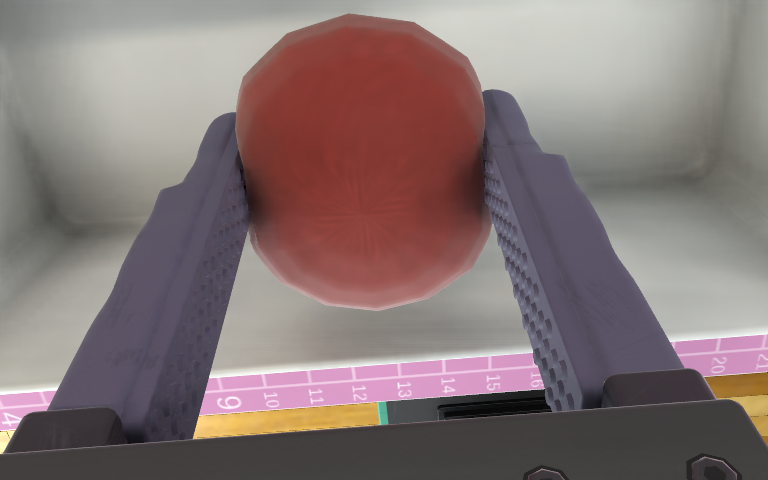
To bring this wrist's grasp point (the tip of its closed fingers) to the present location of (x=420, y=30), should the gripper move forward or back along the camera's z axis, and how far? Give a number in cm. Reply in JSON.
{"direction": "back", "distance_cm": 3.0}

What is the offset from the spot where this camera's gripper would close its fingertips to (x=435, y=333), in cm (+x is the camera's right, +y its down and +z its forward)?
(2.2, 5.9, 3.2)

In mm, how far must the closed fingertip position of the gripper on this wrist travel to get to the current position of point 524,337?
82

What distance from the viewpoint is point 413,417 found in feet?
3.11

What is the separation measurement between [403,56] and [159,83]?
175mm

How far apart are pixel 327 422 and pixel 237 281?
3.580 feet

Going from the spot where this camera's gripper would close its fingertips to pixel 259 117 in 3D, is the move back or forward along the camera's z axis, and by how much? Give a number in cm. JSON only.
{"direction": "back", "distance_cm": 3.3}

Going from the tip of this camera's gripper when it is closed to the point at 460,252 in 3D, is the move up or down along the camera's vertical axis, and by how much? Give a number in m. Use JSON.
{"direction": "down", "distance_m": 0.032}

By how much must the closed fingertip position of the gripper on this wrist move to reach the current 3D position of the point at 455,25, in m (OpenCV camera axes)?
(0.035, -0.061, 0.094)

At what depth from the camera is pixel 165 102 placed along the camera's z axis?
27.2 centimetres

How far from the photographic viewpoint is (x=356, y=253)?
0.456 feet

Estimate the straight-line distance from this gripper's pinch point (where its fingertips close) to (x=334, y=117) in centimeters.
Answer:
3.9

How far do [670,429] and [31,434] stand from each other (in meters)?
0.07

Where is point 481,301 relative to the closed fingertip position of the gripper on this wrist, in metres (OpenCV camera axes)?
(0.039, 0.051, 0.047)

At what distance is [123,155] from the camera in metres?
0.28

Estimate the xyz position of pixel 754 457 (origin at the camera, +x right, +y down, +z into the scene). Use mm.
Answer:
(35, 20, 58)

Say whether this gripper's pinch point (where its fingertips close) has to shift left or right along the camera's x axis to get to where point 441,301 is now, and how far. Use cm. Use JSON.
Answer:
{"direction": "right", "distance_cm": 2.5}

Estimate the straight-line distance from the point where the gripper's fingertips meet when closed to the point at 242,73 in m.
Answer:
0.12

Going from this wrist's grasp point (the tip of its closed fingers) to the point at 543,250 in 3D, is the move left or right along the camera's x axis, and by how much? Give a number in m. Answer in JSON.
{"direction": "right", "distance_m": 0.032}

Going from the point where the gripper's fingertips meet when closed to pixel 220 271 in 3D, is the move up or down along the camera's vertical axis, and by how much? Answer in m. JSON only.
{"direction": "down", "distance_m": 0.035}
